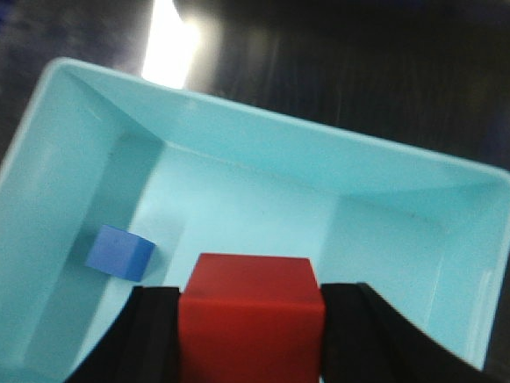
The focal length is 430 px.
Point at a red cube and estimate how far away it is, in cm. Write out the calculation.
Pixel: (251, 311)
Endpoints: (179, 337), (321, 337)
Span in pixels = 321 − 179 = 142 px
Real span ≈ 3.4 cm
Distance = focal length × real span / span in pixels = 430 × 3.4 / 142 = 10.3 cm
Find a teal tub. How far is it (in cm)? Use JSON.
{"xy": [198, 173], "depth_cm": 37.4}
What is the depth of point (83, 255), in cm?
36.5
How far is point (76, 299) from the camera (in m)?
0.357
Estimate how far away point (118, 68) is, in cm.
41.6
